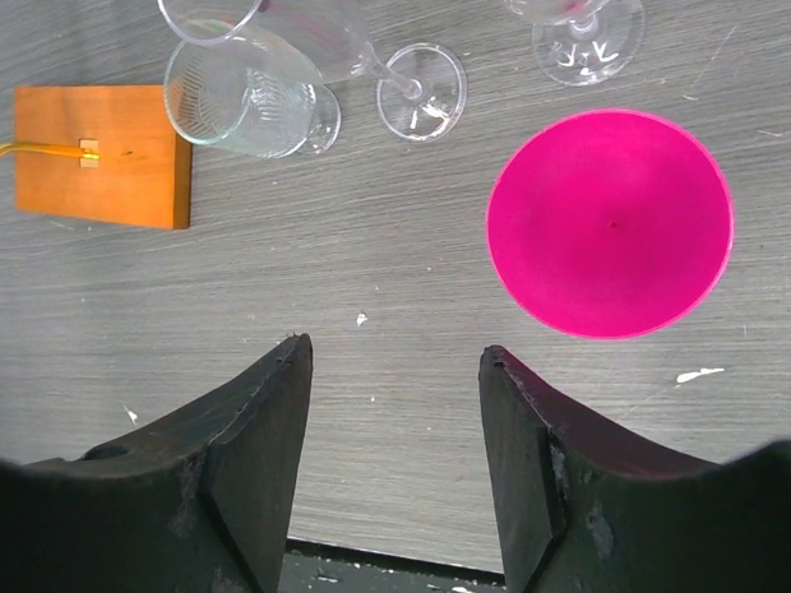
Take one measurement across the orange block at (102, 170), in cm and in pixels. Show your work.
Real size ≈ 11.8 cm
Endpoints: (102, 87), (102, 221)
Size in the image = 221 - 87 = 134 px
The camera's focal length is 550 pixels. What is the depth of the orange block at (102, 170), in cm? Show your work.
Depth = focal length * real size / size in the image = 550 * 11.8 / 134 = 48.4 cm
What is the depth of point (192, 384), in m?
0.504
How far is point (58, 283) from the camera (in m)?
0.565
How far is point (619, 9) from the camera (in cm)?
33.3
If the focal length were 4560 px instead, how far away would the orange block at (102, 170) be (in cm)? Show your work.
Depth = focal length * real size / size in the image = 4560 * 11.8 / 134 = 401.6 cm
